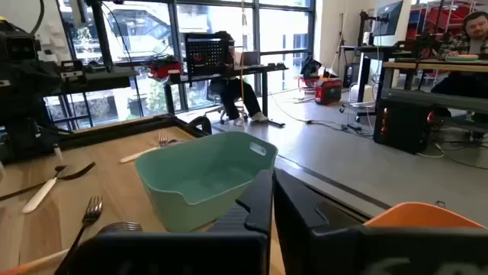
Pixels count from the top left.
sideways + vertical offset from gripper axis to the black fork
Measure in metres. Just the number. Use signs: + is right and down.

[-0.268, 0.192]

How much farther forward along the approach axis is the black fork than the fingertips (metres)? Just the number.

0.251

